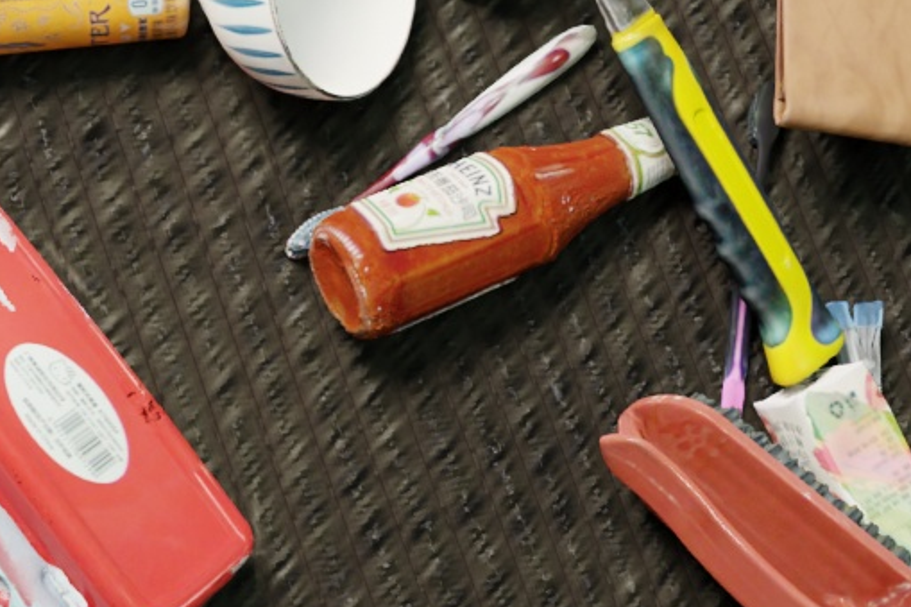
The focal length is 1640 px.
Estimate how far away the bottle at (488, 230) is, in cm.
74.9
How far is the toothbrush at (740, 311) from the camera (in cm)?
79.0
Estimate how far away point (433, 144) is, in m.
0.760
